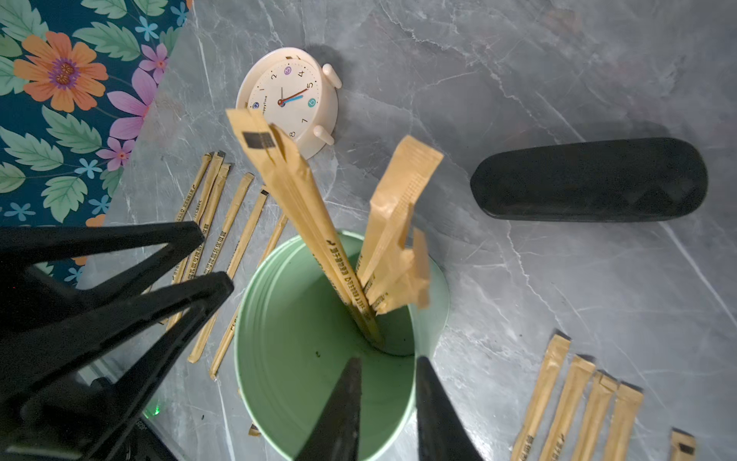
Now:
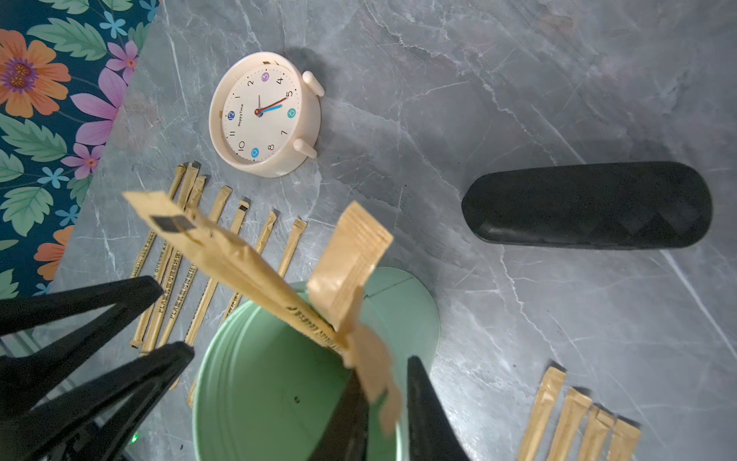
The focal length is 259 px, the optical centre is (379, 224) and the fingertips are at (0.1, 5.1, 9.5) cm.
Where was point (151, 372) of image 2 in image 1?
[199, 294]
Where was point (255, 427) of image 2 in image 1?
[283, 366]
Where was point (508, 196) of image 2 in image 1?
[515, 172]
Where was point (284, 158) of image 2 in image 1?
[304, 144]
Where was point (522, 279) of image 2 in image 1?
[528, 253]
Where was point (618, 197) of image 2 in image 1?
[619, 170]
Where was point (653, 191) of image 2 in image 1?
[652, 164]
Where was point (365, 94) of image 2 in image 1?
[380, 85]
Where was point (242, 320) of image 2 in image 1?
[280, 260]
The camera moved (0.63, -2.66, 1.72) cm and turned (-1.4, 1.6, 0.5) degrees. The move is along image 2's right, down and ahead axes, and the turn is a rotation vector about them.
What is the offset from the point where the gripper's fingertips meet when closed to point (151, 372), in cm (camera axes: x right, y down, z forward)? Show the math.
Same point in image 1: (199, 294)
Lens distortion: small
Without the rotation = (199, 294) rotated by (1.4, -1.6, -0.5) degrees = (190, 290)
Shift in y = 290 − 372 = -82 px
Pixels from centre = 290 − 224 = 66 px
Depth = (focal length × move down − pixels from centre × move ahead) ÷ shift = (259 × (-2.66) − 66 × 1.72) ÷ (-82) = (-688.94 − 113.52) ÷ (-82) = -802.46 ÷ (-82) = 9.8 cm
Right of the camera ≈ -8.7 cm
Down from the camera ≈ 5.3 cm
Offset = (right, down, depth) − fingertips = (-8.7, 5.3, 9.8) − (0.1, 5.1, 9.5) = (-8.8, 0.2, 0.3) cm
Would closing now pinch that exact spot? no
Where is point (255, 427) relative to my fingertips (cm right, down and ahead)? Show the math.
Same point in image 1: (283, 366)
Lens distortion: small
Without the rotation = (283, 366) rotated by (1.4, -1.6, -0.5) degrees = (277, 360)
Shift in y = 360 − 427 = -67 px
Pixels from centre = 360 − 224 = 136 px
Depth = (focal length × move down − pixels from centre × move ahead) ÷ shift = (259 × (-2.66) − 136 × 1.72) ÷ (-67) = (-688.94 − 233.92) ÷ (-67) = -922.86 ÷ (-67) = 13.8 cm
Right of the camera ≈ -6.7 cm
Down from the camera ≈ 10.2 cm
Offset = (right, down, depth) − fingertips = (-6.7, 10.2, 13.8) − (0.1, 5.1, 9.5) = (-6.8, 5.1, 4.3) cm
Would closing now pinch that exact spot? no
